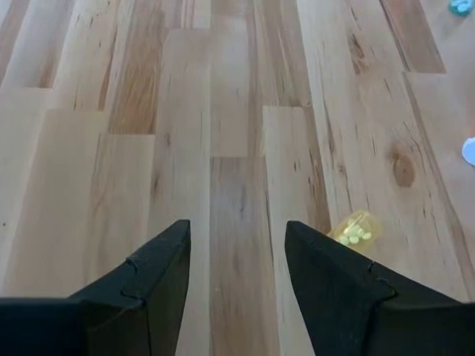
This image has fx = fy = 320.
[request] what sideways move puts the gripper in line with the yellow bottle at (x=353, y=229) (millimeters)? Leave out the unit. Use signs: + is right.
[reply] 88
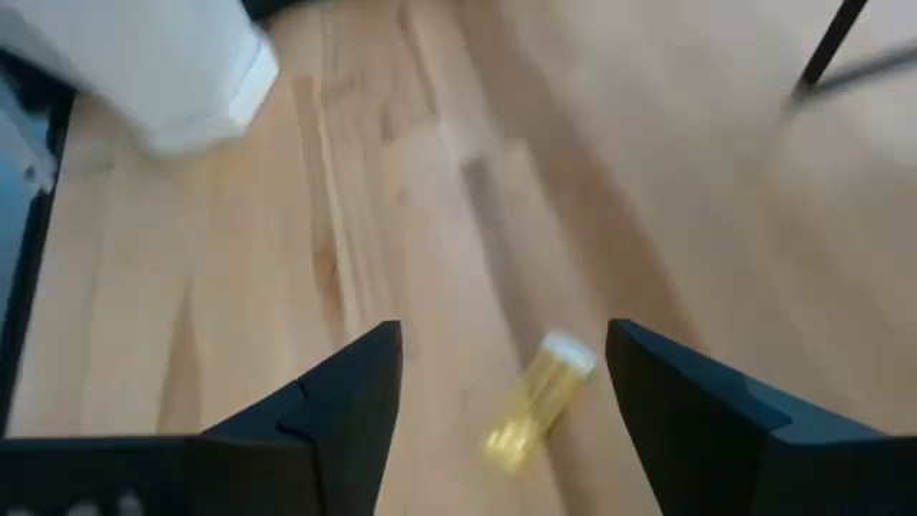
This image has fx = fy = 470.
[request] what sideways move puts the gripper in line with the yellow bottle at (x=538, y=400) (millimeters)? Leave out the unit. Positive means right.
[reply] 23
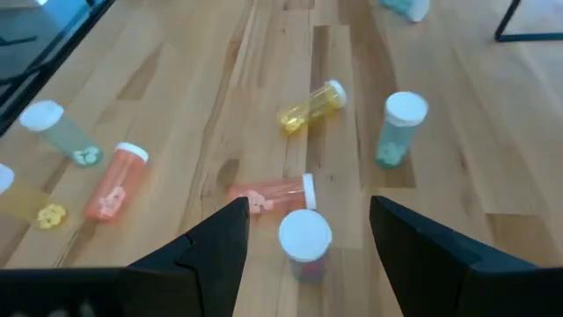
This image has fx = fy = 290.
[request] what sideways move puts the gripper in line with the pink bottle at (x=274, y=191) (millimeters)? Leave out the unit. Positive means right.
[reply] -21
